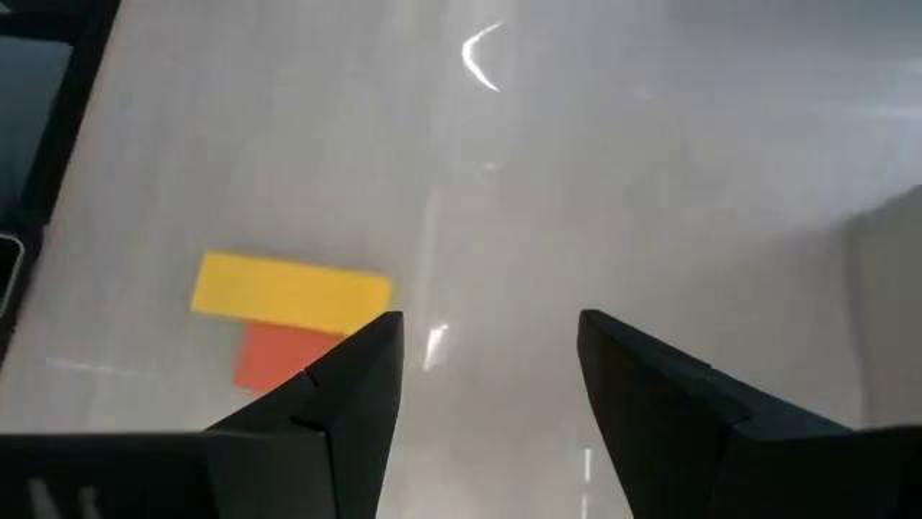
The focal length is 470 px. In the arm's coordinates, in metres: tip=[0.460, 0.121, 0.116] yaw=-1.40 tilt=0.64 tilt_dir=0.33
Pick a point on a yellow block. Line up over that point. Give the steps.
Yellow block: pixel (254, 289)
Where the gripper would land: (508, 361)
Gap right in the picture ≈ -0.114 m
Gap up in the picture ≈ 0.031 m
Picture right, in the arm's axes = (cos(yaw), sin(yaw)) = (cos(-1.40), sin(-1.40)) = (0.170, -0.985)
Picture up, in the arm's axes = (-sin(yaw), cos(yaw)) = (0.985, 0.170)
Move = gap right * picture right + gap up * picture up = -0.114 * (0.170, -0.985) + 0.031 * (0.985, 0.170) = (0.011, 0.118) m
Target = tip + move = (0.460, 0.121) + (0.011, 0.118) = (0.471, 0.239) m
Distance to move = sqrt(0.011^2 + 0.118^2) = 0.119 m
Lined up to begin with (within 0.02 m)? 0.119 >= 0.02, so no
